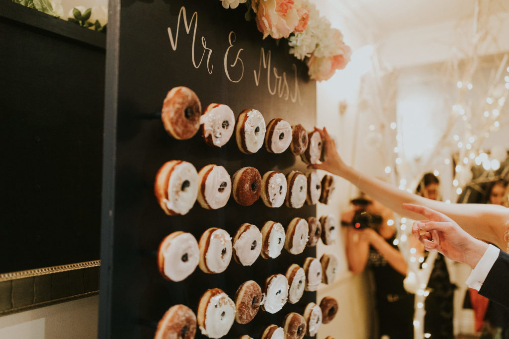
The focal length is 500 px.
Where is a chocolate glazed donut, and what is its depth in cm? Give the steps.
Pixel: (248, 301)
Opposite edges: (242, 323), (252, 280)
Size in pixels = √((252 − 242)² + (323 − 280)²) = 44 px
True size ≈ 8.0 cm
Distance from the camera = focal length × true size ÷ size in pixels = 500 × 8.0 ÷ 44 = 90.9 cm
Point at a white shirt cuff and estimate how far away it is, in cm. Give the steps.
Pixel: (482, 268)
Opposite edges: (470, 288), (495, 247)
Size in pixels = √((495 − 470)² + (288 − 247)²) = 48 px
True size ≈ 8.5 cm
Distance from the camera = focal length × true size ÷ size in pixels = 500 × 8.5 ÷ 48 = 88.5 cm
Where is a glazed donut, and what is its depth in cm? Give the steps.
Pixel: (176, 187)
Opposite edges: (174, 215), (178, 160)
Size in pixels = √((178 − 174)² + (215 − 160)²) = 55 px
True size ≈ 8.4 cm
Distance from the camera = focal length × true size ÷ size in pixels = 500 × 8.4 ÷ 55 = 76.4 cm
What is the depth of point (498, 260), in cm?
87.6
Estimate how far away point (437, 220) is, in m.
0.960
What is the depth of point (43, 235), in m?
0.863
